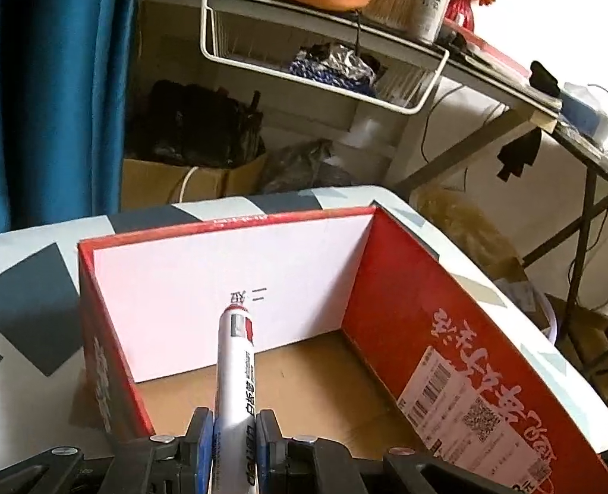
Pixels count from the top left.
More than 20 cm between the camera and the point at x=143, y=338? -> yep
